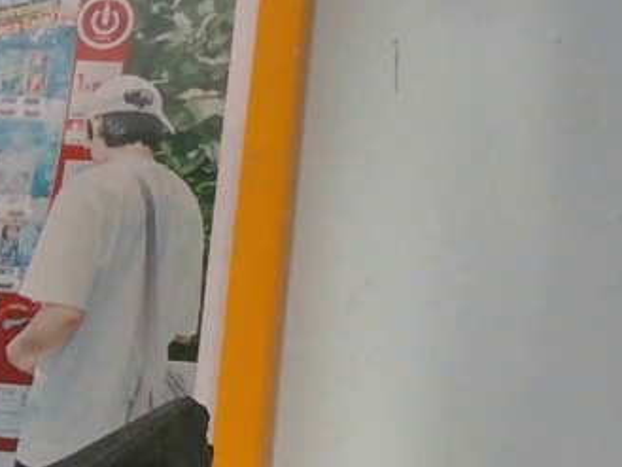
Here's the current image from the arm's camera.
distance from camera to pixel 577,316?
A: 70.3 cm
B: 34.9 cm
B
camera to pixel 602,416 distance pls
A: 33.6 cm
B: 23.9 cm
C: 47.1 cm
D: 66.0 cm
A
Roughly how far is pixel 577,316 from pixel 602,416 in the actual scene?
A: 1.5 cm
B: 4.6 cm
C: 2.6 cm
B
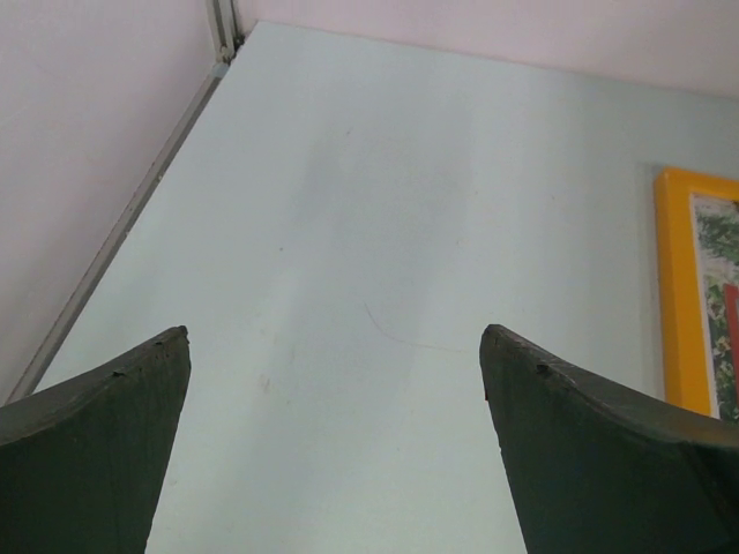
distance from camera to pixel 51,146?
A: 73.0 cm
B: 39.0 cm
B
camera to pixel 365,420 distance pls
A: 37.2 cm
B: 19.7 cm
A
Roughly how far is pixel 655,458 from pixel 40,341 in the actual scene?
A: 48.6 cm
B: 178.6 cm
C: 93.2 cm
A
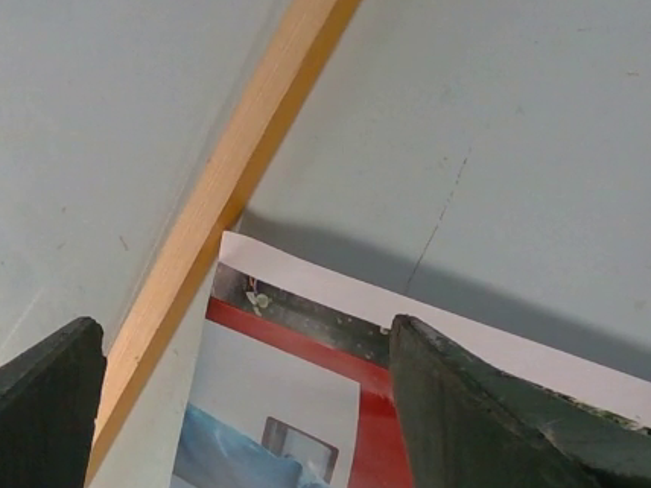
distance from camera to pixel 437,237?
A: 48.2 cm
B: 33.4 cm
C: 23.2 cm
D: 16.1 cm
C
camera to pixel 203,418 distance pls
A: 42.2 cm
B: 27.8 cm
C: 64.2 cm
B
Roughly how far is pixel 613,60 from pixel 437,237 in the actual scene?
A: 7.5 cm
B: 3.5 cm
A
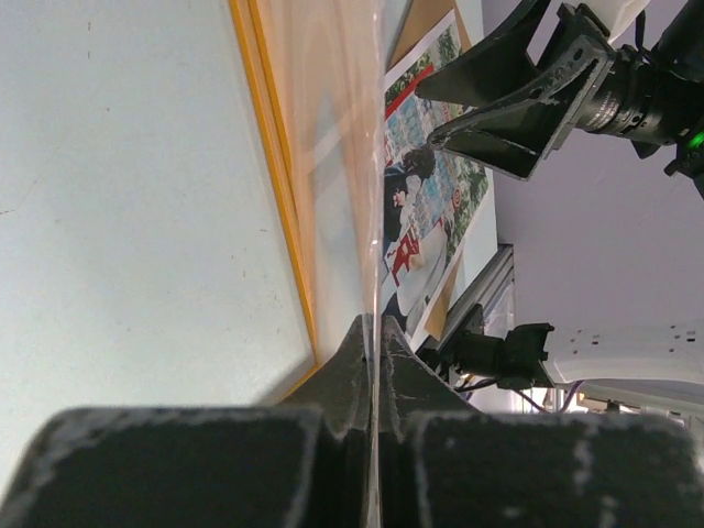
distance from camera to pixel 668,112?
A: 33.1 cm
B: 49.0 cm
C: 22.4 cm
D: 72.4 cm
A
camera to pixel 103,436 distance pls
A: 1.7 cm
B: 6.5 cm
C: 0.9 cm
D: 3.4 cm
D
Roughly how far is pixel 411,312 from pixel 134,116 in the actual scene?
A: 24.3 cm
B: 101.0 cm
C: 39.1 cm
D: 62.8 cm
C
